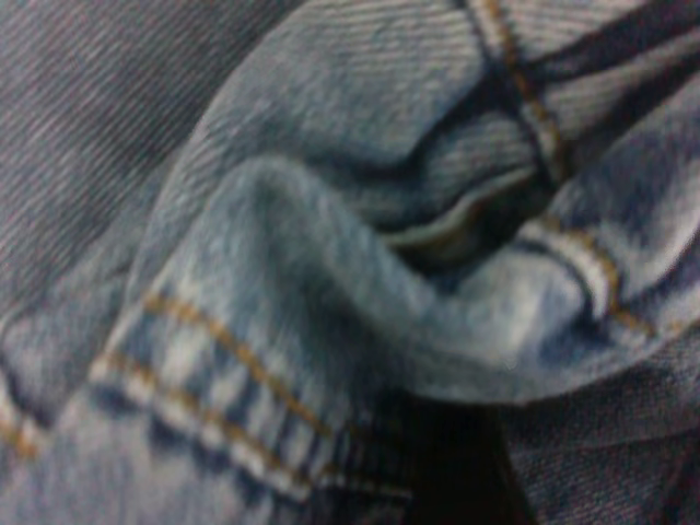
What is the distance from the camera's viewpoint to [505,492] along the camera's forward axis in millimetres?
86
